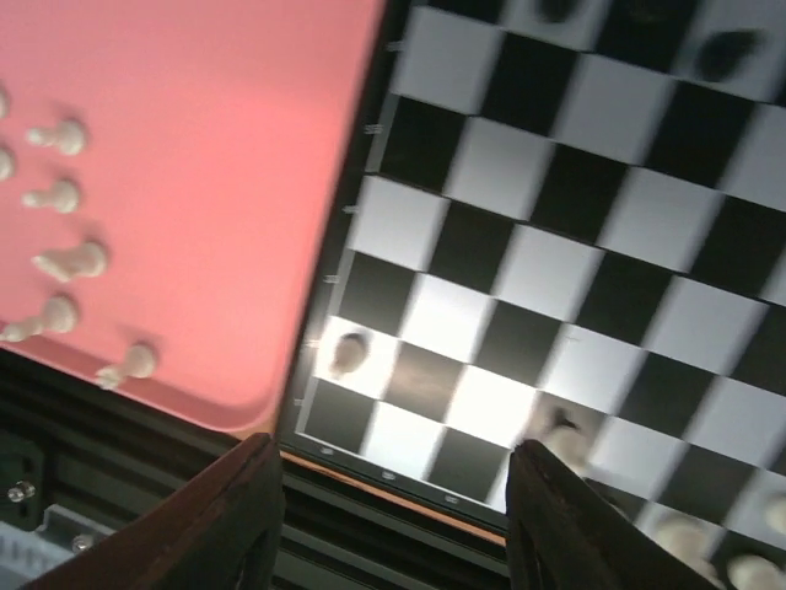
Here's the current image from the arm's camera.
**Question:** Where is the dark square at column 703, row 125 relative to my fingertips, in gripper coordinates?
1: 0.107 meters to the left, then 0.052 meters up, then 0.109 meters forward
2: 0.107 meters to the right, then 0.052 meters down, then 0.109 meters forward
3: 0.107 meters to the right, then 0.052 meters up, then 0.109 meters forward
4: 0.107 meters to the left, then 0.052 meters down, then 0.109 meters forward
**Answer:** 3

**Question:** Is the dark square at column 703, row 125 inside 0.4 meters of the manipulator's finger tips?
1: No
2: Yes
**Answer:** 2

